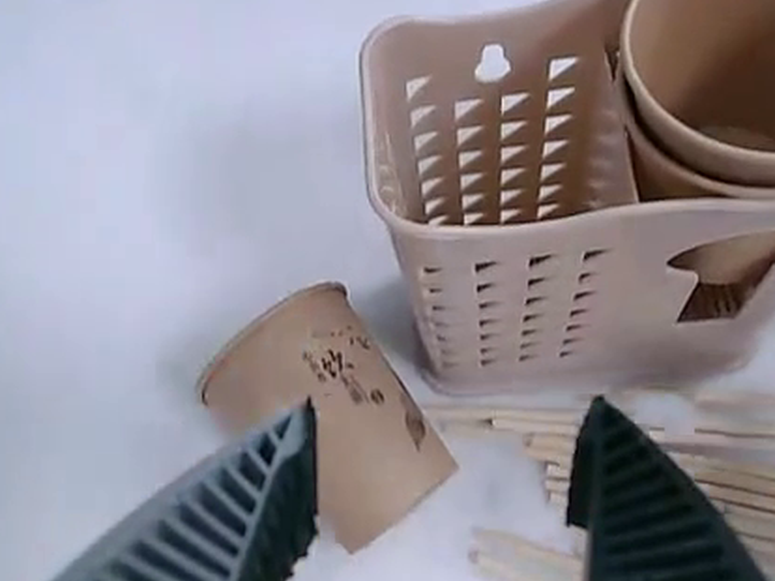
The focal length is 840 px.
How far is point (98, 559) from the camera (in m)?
0.094
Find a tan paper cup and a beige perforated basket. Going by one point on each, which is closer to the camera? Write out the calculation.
Tan paper cup: at (379, 456), depth: about 29.7 cm
Beige perforated basket: at (541, 274), depth: about 23.4 cm
Depths: 23.4 < 29.7
Closer: beige perforated basket
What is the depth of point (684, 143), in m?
0.206
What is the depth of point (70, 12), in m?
0.481
